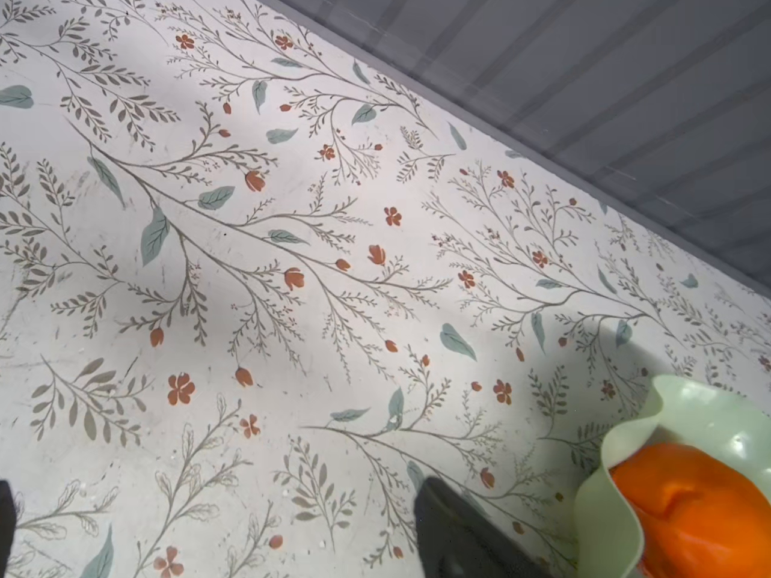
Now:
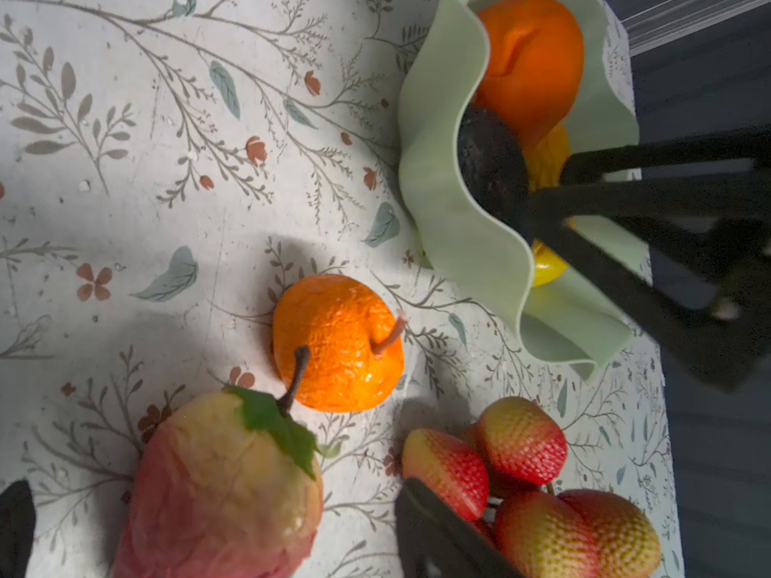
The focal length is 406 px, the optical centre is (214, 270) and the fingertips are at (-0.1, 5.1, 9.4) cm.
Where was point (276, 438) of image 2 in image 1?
out of view
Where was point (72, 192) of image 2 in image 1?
[315, 547]
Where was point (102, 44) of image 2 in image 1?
[343, 451]
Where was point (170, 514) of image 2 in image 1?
out of view
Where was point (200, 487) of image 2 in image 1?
out of view
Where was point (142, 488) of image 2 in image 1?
out of view
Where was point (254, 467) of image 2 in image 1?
out of view
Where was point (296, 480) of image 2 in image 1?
out of view
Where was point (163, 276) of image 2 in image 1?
out of view
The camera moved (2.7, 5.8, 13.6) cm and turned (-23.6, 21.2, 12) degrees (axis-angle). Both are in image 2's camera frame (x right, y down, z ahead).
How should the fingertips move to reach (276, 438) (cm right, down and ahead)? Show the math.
In image 1: out of view, so can't triangulate
Depth: about 11.0 cm
Right of the camera: about 1.7 cm
Down from the camera: about 4.3 cm
Offset = (right, down, depth) - fingertips = (1.7, 4.3, 11.0) - (-0.1, 5.1, 9.4) = (1.8, -0.8, 1.6) cm
Is that point where the fingertips would close? no
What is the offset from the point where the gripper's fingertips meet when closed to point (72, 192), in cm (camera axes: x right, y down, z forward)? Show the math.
In image 1: (315, 547)
Lens distortion: small, but non-square pixels can throw off triangulation
Depth: about 13.0 cm
Right of the camera: about -4.5 cm
Down from the camera: about -2.3 cm
Offset = (right, down, depth) - fingertips = (-4.5, -2.3, 13.0) - (-0.1, 5.1, 9.4) = (-4.4, -7.4, 3.6) cm
Is that point where the fingertips would close? no
